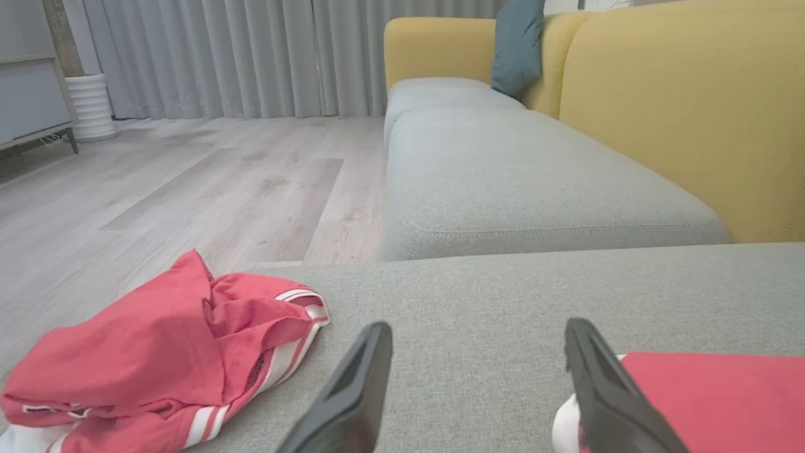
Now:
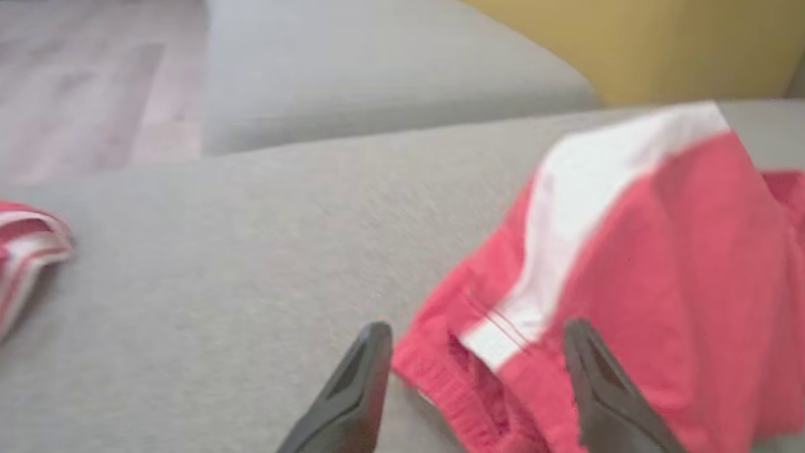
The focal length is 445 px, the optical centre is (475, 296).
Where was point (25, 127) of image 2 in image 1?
[234, 215]
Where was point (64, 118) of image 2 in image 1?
[263, 211]
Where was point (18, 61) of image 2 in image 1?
[234, 164]
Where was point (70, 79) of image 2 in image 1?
[270, 181]
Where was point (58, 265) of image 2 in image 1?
[321, 329]
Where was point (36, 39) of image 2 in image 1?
[248, 149]
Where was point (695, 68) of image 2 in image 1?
out of view
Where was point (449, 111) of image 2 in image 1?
[588, 234]
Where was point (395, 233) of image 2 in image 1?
[561, 335]
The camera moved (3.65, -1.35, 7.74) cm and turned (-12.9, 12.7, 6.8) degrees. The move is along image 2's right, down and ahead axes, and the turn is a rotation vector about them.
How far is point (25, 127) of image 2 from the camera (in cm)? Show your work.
In image 1: (234, 215)
Lens distortion: too large to triangulate
Depth ≈ 120.1 cm
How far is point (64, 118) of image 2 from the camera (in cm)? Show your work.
In image 1: (263, 211)
Lens distortion: too large to triangulate
Depth ≈ 125.4 cm
